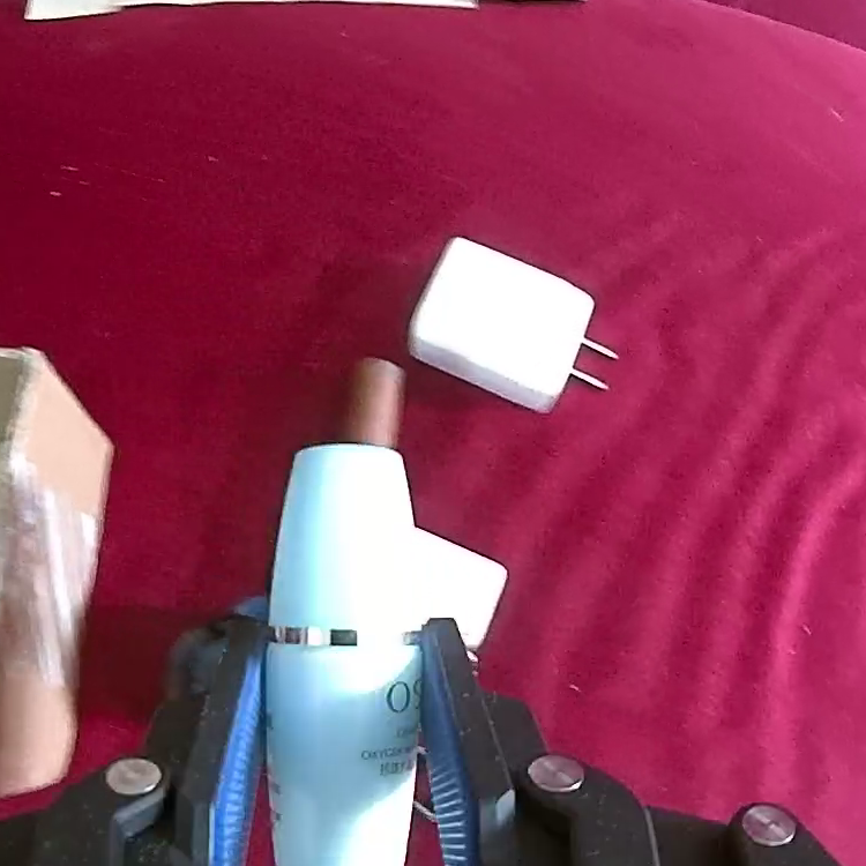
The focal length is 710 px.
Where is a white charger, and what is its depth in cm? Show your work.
Location: (494, 320)
Edge pixels: (425, 289), (576, 357)
Size in the image = sqrt((576 - 425)^2 + (357 - 289)^2) = 166 px
Actual size: about 5.4 cm
Distance from the camera = focal length * actual size / size in the image = 710 * 5.4 / 166 = 23.1 cm
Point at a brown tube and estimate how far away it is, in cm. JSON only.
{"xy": [372, 419], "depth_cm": 22.6}
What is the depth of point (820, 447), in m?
0.235
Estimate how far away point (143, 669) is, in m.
0.215
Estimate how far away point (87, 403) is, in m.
0.243
